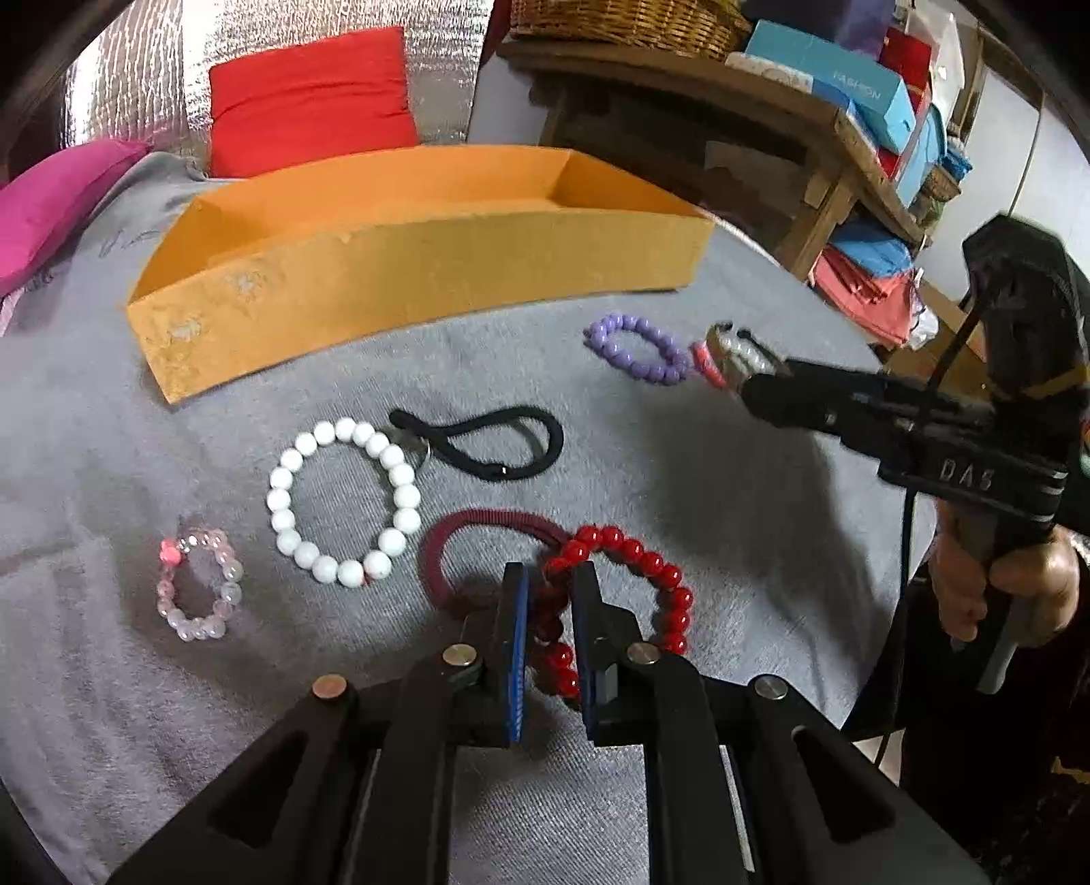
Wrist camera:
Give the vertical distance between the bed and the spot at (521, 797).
0.0 cm
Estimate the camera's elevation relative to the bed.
13.4 cm
